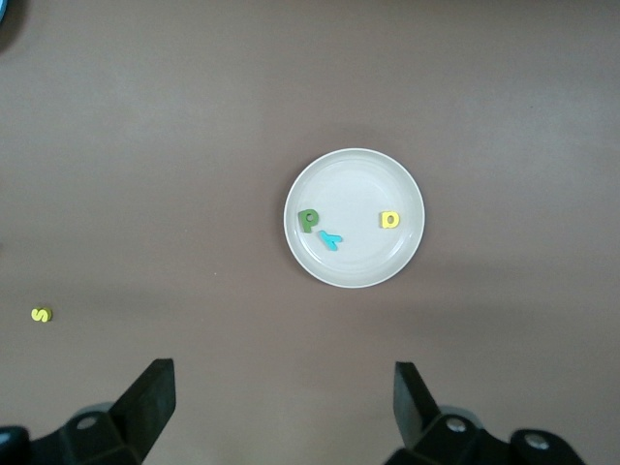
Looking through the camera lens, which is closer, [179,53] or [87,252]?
[179,53]

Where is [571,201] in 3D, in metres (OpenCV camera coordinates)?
(0.382, -0.047, 0.549)

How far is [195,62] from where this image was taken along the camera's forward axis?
51.2 cm

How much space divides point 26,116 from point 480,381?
0.785 metres

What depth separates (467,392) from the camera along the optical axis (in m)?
0.599

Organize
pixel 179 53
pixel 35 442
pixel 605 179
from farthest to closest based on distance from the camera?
pixel 605 179, pixel 179 53, pixel 35 442

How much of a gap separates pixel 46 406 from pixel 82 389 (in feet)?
0.222

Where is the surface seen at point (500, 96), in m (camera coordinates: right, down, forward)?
(0.264, -0.194, 0.523)

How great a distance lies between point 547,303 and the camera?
0.575m

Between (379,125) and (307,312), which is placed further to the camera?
(307,312)

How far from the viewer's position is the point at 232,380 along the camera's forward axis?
0.595 m

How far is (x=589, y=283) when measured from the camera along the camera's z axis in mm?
570

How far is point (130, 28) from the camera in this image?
19.82 inches

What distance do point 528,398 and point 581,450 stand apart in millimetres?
133

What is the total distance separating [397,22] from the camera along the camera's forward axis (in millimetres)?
506

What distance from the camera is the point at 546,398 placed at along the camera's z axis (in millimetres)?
600

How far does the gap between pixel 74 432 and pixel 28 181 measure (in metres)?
0.572

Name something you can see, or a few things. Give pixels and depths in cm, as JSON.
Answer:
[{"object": "beige plate", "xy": [354, 185], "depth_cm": 53.8}]
